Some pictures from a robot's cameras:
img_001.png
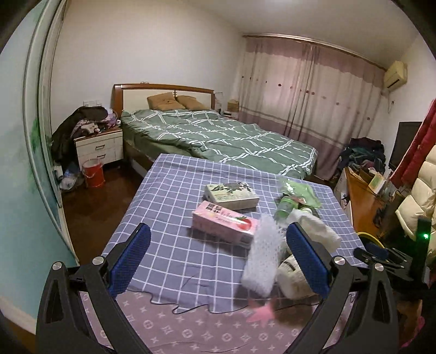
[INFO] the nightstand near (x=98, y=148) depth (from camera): 4.9 feet
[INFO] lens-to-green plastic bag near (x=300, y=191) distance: 1.4 feet
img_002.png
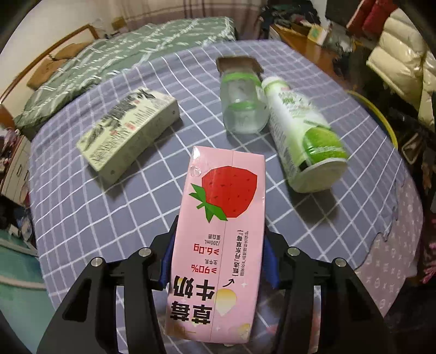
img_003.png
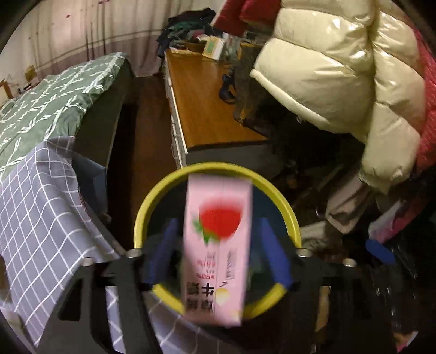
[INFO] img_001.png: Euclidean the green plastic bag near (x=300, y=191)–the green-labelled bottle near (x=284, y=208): 0.4 feet
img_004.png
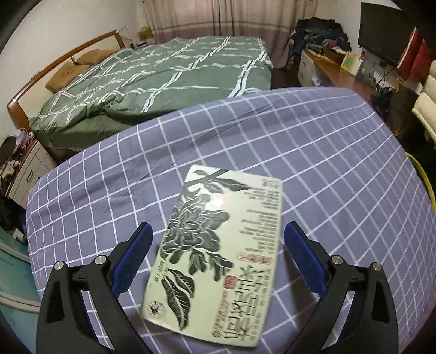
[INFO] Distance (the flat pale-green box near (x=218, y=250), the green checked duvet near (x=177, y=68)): 3.2 feet
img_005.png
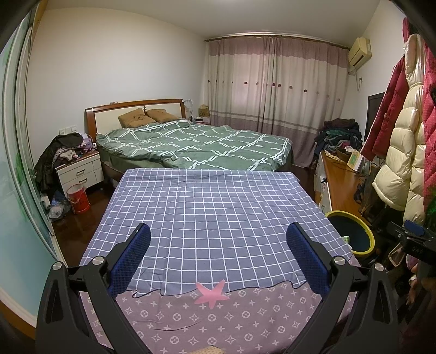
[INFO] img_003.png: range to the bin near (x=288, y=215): 0.8 feet
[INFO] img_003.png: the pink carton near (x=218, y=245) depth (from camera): 0.3 feet
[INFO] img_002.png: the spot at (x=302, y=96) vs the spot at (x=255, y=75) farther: the spot at (x=255, y=75)
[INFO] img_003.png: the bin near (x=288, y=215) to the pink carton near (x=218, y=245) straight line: 0.6 feet
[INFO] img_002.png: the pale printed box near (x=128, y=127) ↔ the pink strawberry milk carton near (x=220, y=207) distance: 0.4 feet
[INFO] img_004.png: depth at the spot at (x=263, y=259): 0.3 feet
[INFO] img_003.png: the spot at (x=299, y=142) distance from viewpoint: 1.0 feet
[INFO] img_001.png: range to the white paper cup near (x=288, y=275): 0.6 feet
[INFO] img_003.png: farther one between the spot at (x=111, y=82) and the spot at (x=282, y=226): the spot at (x=111, y=82)
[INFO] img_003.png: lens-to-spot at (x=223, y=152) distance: 1.7 feet
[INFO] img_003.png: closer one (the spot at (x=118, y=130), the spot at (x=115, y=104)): the spot at (x=115, y=104)
